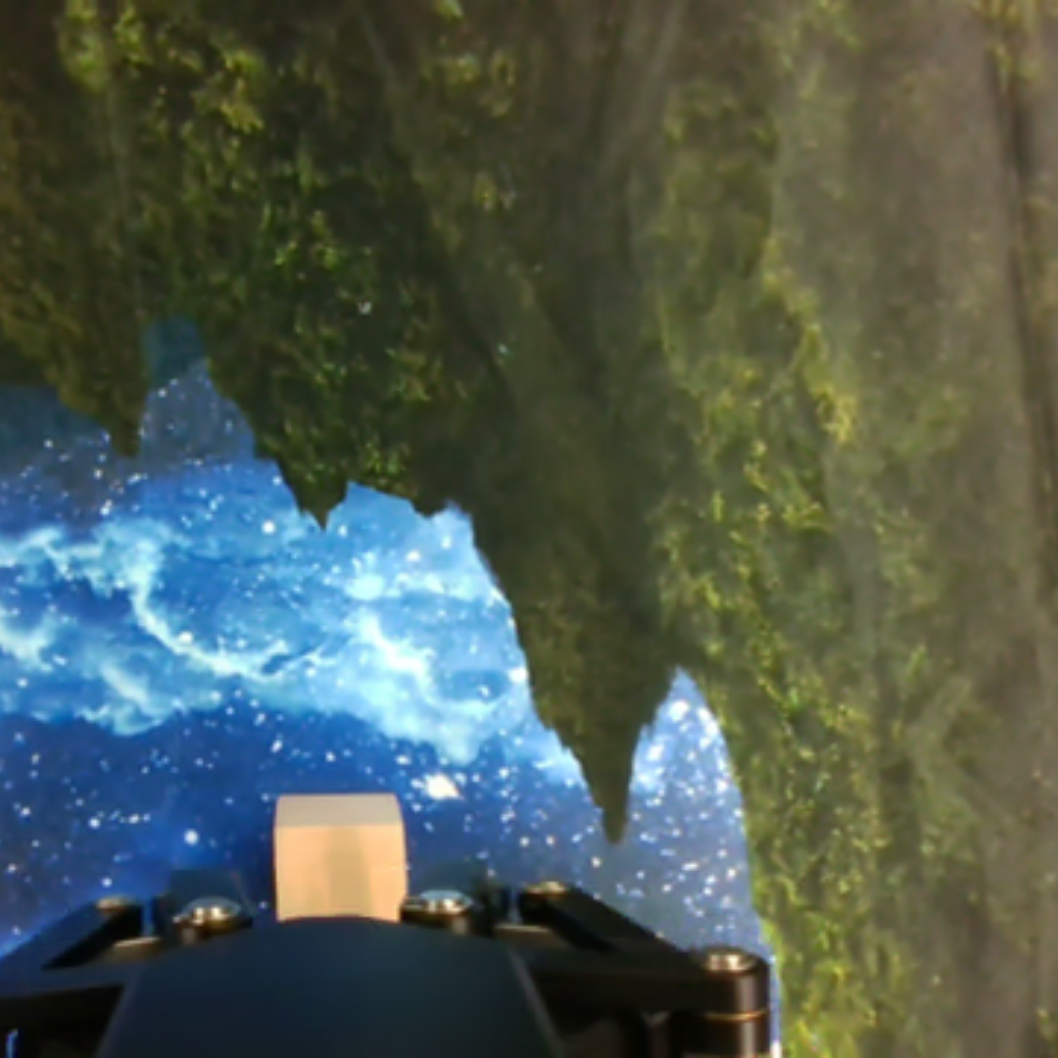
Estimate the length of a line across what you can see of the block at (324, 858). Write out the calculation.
Real span ≈ 3.0 cm
Edges: (274, 858), (407, 858)
Span in pixels = 407 − 274 = 133 px
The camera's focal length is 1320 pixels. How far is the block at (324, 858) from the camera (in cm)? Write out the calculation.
Distance from the camera = focal length × real span ÷ span in pixels = 1320 × 3.0 ÷ 133 = 29.8 cm
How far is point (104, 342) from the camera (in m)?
0.322
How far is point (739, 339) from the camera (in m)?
0.325
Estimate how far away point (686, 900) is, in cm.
33.2
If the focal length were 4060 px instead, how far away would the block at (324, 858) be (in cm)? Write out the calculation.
Distance from the camera = focal length × real span ÷ span in pixels = 4060 × 3.0 ÷ 133 = 91.6 cm
